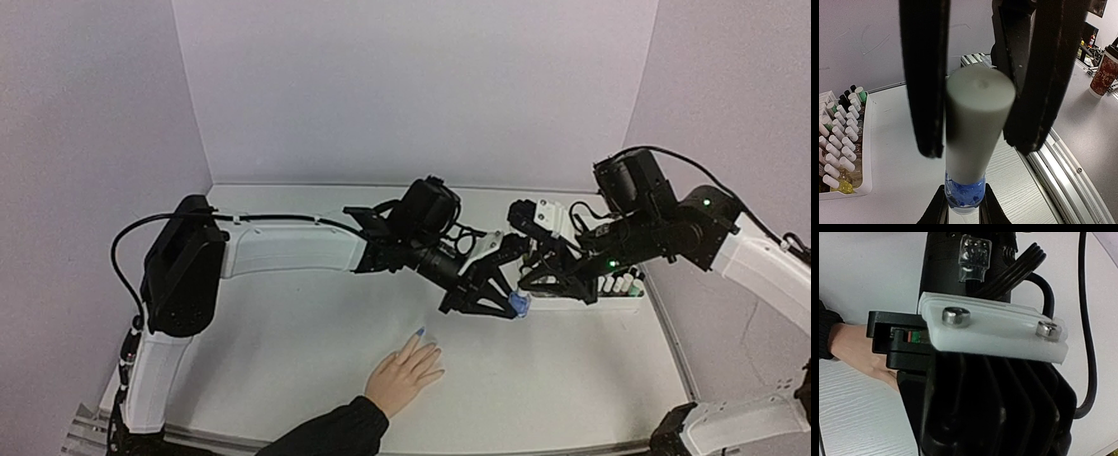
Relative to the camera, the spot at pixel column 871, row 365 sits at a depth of 31.5 cm.
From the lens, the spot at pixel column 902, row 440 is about 31.1 cm away.
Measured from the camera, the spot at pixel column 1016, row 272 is 9.1 cm away.
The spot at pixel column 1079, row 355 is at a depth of 41.5 cm.
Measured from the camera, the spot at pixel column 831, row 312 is 30.8 cm away.
